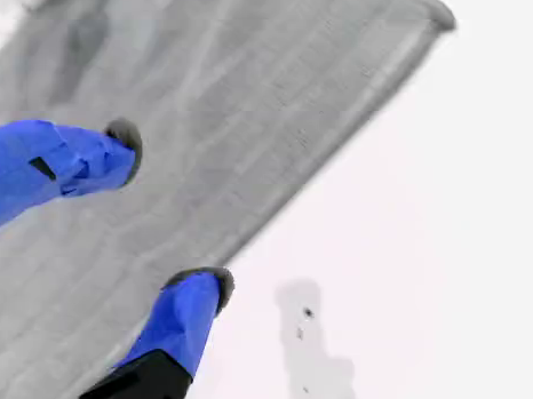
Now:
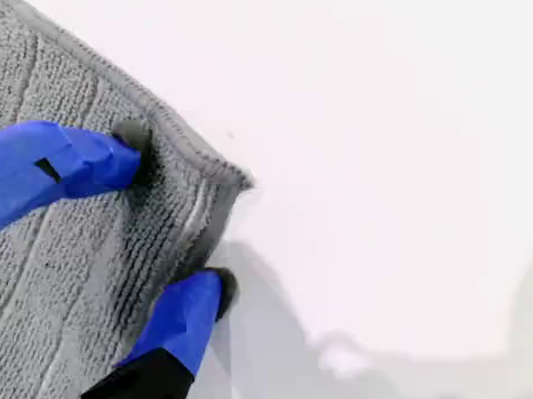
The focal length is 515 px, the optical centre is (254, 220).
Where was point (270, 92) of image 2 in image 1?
out of view
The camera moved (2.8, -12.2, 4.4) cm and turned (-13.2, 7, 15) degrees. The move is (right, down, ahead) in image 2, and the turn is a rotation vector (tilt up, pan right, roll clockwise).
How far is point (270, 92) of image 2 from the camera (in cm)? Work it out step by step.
In image 1: out of view, so can't triangulate
Estimated depth ~ 13.5 cm
